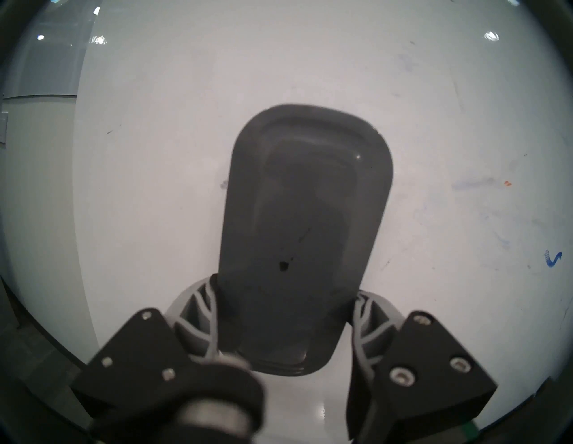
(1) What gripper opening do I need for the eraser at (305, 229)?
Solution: A gripper closing on the eraser at (305, 229) needs an opening of about 64mm.
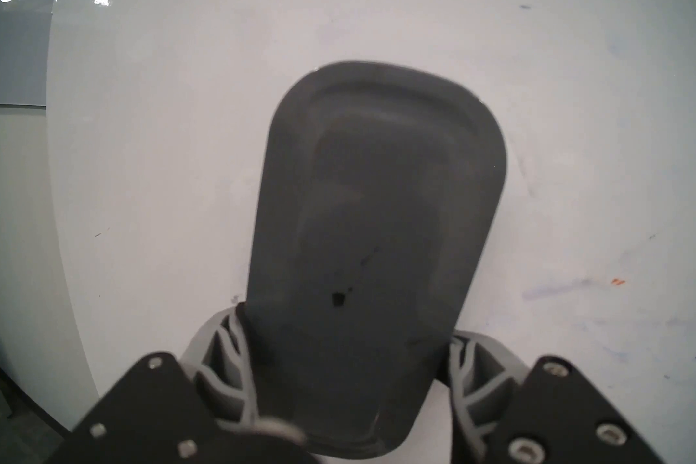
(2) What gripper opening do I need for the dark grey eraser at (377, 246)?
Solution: A gripper closing on the dark grey eraser at (377, 246) needs an opening of about 65mm.
